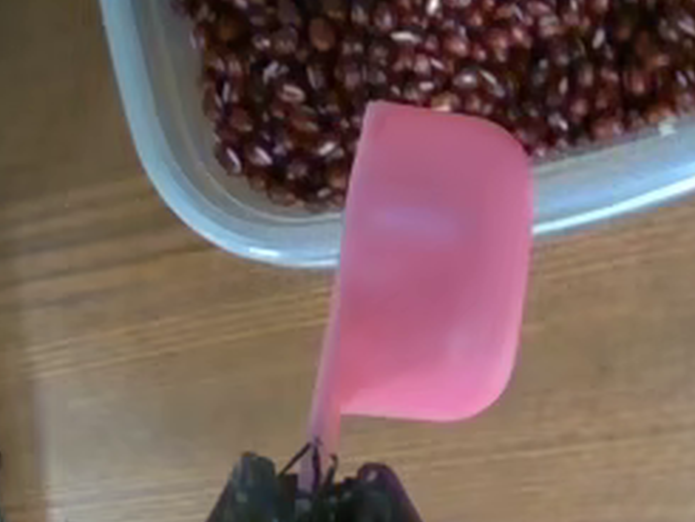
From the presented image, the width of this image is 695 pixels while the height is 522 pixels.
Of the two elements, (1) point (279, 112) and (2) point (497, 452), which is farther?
(2) point (497, 452)

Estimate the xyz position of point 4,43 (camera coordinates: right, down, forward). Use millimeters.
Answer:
(-120, -76, 314)

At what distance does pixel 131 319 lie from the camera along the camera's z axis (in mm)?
307

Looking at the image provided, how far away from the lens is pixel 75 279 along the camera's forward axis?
12.35 inches

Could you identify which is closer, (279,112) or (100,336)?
(279,112)

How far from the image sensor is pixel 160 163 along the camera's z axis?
0.210 m

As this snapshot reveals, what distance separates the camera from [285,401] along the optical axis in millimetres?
291

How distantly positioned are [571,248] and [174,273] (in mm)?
126

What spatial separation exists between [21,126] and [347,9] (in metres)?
0.151

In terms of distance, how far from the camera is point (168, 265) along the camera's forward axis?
0.984ft

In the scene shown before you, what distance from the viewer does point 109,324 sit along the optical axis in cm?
31.1

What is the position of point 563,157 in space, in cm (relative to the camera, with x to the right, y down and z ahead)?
(5.1, -2.5, 22.0)

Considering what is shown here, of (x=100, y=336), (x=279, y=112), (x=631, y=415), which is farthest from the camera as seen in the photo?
(x=100, y=336)

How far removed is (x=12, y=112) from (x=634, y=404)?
0.731 feet

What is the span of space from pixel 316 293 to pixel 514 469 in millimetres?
76

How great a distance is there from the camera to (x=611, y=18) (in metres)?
0.213

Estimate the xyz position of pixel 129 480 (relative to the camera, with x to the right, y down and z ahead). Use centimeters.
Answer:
(-7.3, 7.3, 31.5)

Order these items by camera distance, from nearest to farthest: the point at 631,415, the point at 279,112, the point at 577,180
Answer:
the point at 577,180
the point at 279,112
the point at 631,415

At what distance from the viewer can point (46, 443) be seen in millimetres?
325

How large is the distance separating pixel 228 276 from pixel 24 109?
0.096m

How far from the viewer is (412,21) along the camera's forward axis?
216mm

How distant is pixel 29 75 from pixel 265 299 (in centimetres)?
11.5

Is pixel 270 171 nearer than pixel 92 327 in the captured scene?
Yes
